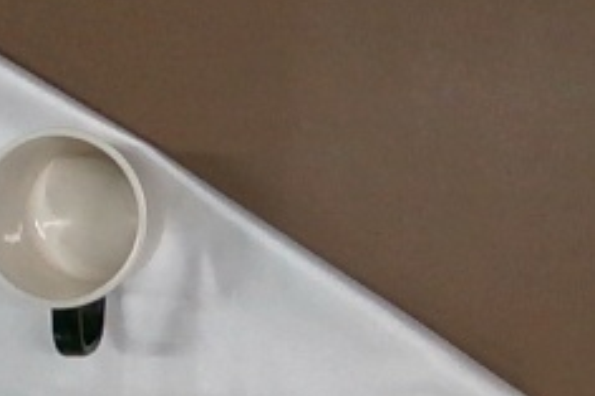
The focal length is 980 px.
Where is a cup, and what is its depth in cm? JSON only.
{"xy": [64, 215], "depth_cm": 59.7}
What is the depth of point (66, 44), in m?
0.598
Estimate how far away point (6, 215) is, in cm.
57.9
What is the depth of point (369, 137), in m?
0.597
